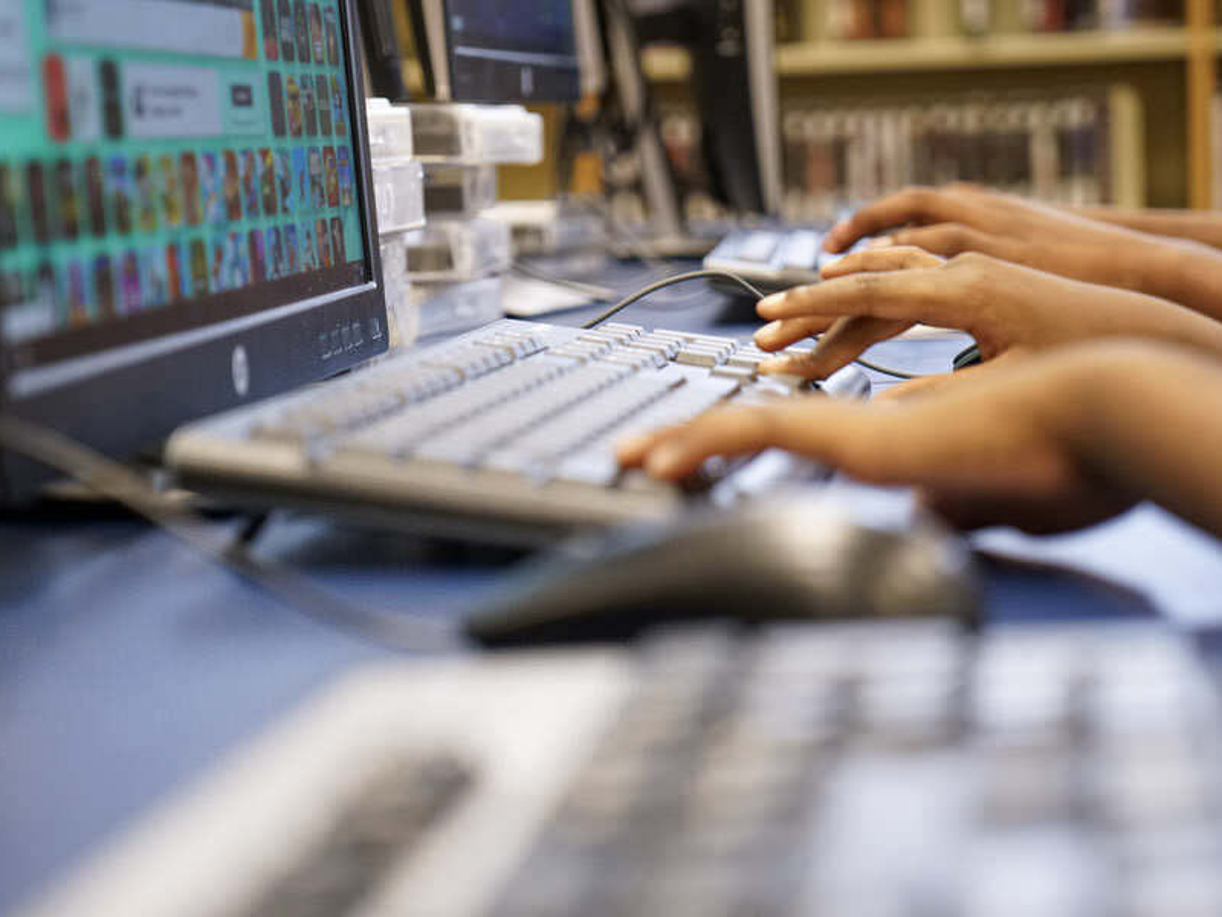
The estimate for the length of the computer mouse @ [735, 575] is 12.0 centimetres.
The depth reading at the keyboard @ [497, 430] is 65.0 centimetres.
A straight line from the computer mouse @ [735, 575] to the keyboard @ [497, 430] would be 14.6 centimetres long.
